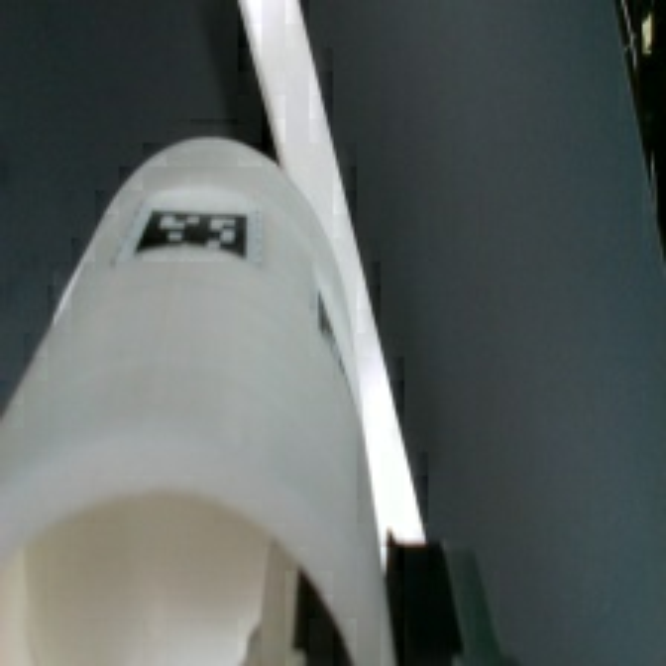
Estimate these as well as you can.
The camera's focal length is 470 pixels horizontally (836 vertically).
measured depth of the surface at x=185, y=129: 21.7 cm
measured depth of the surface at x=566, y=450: 25.3 cm
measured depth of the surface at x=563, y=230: 24.8 cm
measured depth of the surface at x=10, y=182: 20.7 cm
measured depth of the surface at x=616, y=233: 25.3 cm
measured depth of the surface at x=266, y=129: 22.2 cm
